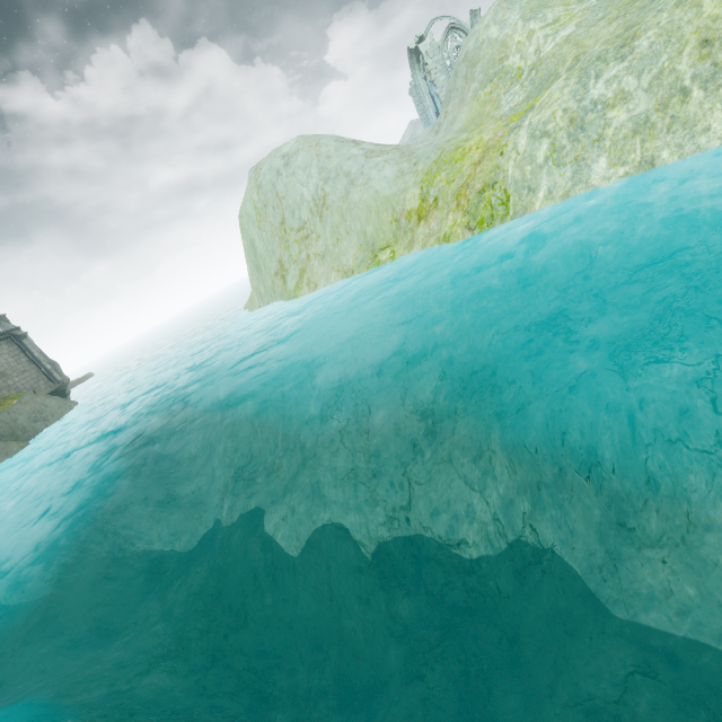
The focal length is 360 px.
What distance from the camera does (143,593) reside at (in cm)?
1647

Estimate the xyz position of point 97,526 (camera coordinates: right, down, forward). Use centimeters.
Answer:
(-1362, 855, 1867)

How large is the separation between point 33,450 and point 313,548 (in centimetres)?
2041

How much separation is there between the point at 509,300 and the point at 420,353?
3.61 m

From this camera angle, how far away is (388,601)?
1134cm

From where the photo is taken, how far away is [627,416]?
7.07 m

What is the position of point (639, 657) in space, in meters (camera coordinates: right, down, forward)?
(5.04, 5.37, 6.54)

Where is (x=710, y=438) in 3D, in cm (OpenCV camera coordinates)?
(602, 133, 623)

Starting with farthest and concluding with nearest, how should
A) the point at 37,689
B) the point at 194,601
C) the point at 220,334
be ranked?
1. the point at 220,334
2. the point at 194,601
3. the point at 37,689

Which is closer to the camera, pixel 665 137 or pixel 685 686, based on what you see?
pixel 685 686

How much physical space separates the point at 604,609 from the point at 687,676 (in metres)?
1.52

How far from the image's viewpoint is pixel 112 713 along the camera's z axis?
9250 mm

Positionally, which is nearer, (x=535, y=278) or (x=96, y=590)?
(x=535, y=278)

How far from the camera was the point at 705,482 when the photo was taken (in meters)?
6.30

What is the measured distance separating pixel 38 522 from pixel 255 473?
10691 mm

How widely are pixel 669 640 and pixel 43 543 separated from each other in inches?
902

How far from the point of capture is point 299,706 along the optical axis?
11047 millimetres

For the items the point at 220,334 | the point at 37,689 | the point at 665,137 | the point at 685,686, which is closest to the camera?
the point at 685,686

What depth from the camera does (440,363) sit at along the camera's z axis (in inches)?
498

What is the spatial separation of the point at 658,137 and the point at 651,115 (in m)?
0.67

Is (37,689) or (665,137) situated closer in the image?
(665,137)

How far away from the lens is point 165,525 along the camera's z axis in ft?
64.3

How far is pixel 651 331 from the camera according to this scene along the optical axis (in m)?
7.57
